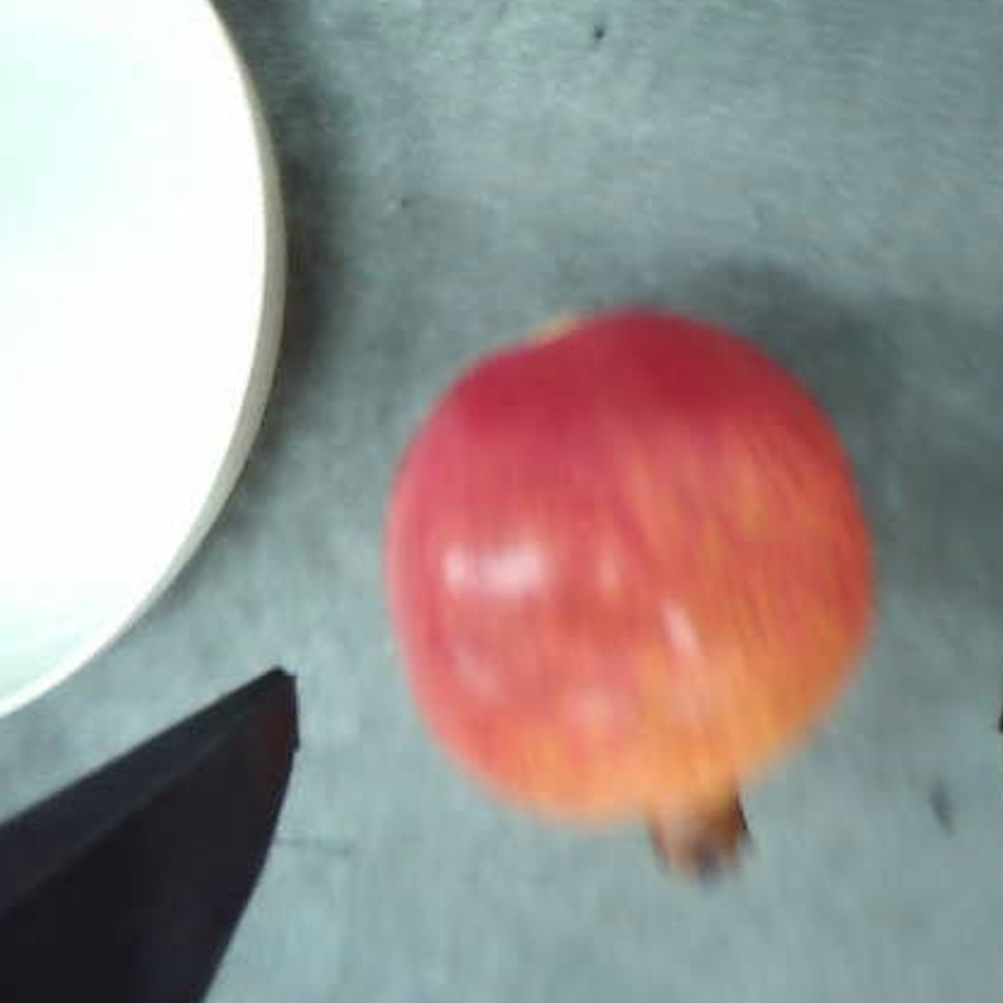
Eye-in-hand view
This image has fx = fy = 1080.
Judging by the image, how wide do you think the pomegranate is in centimetres? No need to be exact. Leave out the unit. 7
I need to know which of the white plate and the pomegranate is farther from the camera. white plate
